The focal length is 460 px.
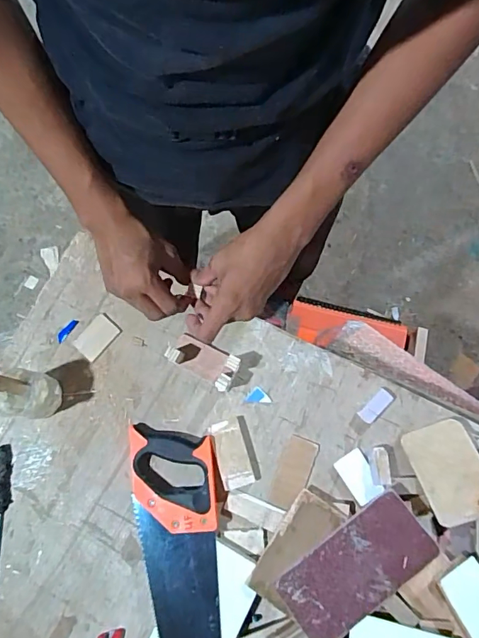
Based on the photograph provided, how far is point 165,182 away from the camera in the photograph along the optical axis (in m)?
0.46

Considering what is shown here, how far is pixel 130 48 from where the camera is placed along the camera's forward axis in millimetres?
318

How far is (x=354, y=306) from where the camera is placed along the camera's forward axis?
4.679ft

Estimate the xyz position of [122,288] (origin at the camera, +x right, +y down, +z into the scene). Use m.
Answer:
(-0.127, -0.033, 0.489)

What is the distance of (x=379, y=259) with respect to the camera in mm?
1472

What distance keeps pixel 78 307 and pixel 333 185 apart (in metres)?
0.43

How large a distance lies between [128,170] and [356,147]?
230mm

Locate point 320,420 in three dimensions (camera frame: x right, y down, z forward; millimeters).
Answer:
(114, 146, 662)

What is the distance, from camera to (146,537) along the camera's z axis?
60.6 centimetres

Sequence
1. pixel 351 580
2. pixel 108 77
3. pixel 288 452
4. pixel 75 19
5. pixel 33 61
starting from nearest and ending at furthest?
pixel 75 19 → pixel 108 77 → pixel 33 61 → pixel 351 580 → pixel 288 452

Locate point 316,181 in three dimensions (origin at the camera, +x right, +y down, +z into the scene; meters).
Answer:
(0.071, -0.130, 0.443)

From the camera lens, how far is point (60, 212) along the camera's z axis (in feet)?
4.75

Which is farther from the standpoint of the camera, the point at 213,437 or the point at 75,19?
the point at 213,437

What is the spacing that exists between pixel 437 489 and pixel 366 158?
435 millimetres

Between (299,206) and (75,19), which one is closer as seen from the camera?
(75,19)

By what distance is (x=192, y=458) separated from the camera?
63.8 cm

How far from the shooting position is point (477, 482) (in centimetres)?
60.4

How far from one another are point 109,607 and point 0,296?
1093 millimetres

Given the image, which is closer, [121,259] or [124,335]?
[121,259]

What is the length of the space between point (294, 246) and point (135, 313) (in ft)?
1.03

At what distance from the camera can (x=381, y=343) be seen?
0.77m

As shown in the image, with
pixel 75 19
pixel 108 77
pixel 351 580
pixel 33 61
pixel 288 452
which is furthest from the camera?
pixel 288 452

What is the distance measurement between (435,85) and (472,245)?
1.22 metres
